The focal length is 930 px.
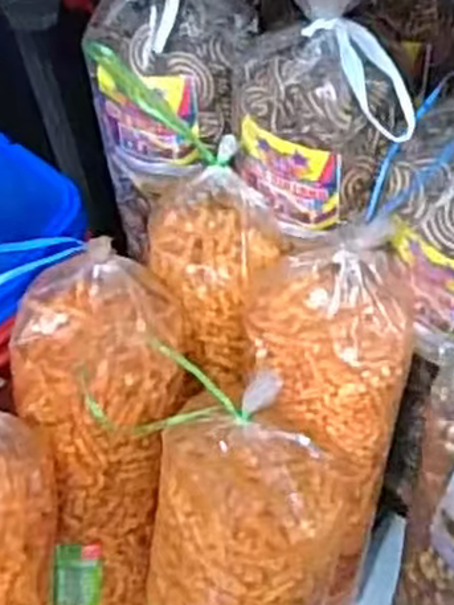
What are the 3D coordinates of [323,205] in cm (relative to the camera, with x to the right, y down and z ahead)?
(8.6, -8.7, 82.3)

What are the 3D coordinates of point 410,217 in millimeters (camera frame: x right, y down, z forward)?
(149, -69, 739)

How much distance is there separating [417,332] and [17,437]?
343mm

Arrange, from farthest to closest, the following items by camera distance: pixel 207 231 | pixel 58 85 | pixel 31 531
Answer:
pixel 58 85 > pixel 207 231 > pixel 31 531

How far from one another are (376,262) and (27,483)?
1.078 feet

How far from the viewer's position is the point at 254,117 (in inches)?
32.03

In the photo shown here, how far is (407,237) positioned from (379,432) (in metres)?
0.183

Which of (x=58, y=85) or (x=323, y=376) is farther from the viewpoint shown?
(x=58, y=85)

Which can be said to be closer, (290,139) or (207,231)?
(290,139)

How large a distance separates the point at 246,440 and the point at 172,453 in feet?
0.197

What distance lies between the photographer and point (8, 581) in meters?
0.745

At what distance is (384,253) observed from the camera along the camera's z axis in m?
0.765

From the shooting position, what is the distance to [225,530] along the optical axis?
70.4 cm

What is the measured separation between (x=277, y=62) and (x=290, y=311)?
0.715ft

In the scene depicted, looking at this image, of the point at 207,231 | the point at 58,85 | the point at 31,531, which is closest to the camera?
the point at 31,531

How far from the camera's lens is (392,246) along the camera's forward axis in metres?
0.770

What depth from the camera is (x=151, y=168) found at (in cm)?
92.5

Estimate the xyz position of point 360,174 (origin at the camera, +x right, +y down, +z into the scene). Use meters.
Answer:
(0.117, -0.112, 0.801)

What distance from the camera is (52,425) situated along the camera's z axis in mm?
794

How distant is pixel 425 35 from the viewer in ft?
2.780

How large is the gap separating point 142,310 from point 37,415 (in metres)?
0.123

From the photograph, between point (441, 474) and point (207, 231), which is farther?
point (207, 231)

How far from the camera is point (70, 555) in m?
0.849
